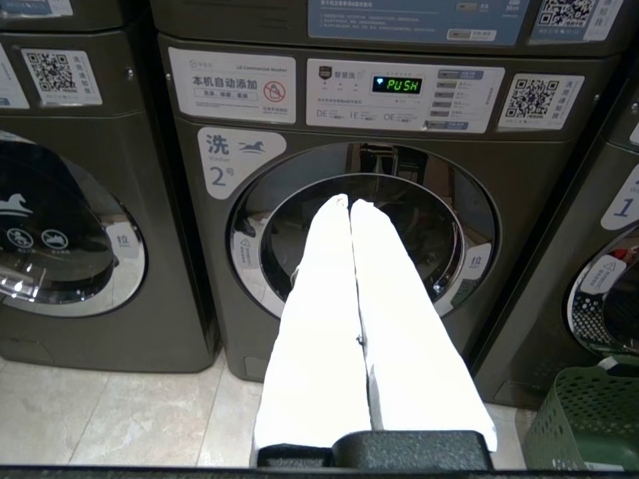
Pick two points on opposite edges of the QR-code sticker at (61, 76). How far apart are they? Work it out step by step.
Actual size: about 8.7 cm
Edges: (61, 50), (61, 105)
Size in the image = 105 - 50 = 55 px
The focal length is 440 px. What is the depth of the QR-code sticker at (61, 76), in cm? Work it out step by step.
Depth = focal length * actual size / size in the image = 440 * 8.7 / 55 = 69.6 cm
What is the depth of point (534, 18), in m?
0.567
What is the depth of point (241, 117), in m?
0.697
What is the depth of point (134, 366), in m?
1.296
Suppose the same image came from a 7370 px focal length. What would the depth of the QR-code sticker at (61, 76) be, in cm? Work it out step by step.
Depth = focal length * actual size / size in the image = 7370 * 8.7 / 55 = 1165.8 cm
